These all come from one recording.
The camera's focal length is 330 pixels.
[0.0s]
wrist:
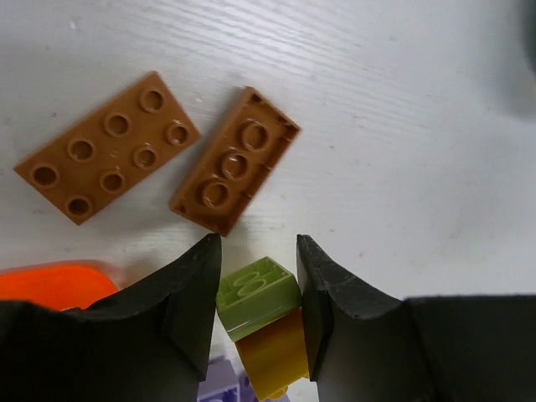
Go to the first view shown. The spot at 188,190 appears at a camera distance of 0.148 meters.
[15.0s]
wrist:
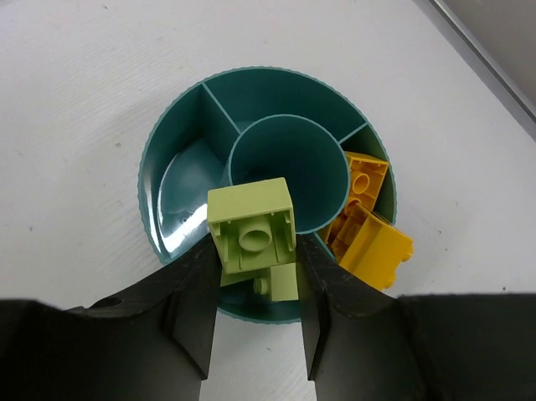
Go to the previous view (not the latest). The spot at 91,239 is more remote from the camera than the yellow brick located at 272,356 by 0.024 meters.
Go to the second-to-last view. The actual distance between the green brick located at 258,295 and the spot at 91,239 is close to 0.081 meters.
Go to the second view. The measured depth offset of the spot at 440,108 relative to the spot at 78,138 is 0.094 meters.
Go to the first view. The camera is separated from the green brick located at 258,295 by 0.124 meters.
